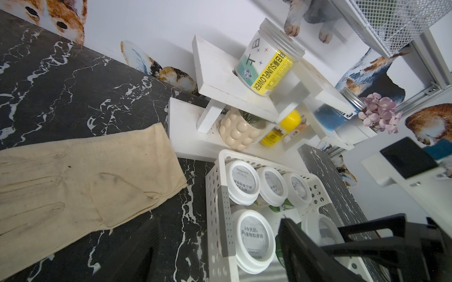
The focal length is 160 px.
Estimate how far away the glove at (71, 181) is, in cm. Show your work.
Real size ≈ 12.4 cm
Edges: (52, 141), (94, 230)
Apparent size = √((94 - 52)² + (230 - 141)²) = 98 px
Depth = focal length · real size / apparent size = 160 · 12.4 / 98 = 20.2 cm
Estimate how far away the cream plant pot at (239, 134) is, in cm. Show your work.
Real size ≈ 9.8 cm
Edges: (220, 122), (258, 139)
Apparent size = √((258 - 220)² + (139 - 122)²) = 42 px
Depth = focal length · real size / apparent size = 160 · 9.8 / 42 = 37.3 cm
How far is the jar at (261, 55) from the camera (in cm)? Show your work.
Real size ≈ 7.5 cm
Edges: (248, 44), (284, 75)
Apparent size = √((284 - 248)² + (75 - 44)²) = 48 px
Depth = focal length · real size / apparent size = 160 · 7.5 / 48 = 25.0 cm
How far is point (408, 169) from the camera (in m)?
0.153
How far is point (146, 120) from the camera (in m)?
0.319
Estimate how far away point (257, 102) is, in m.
0.256
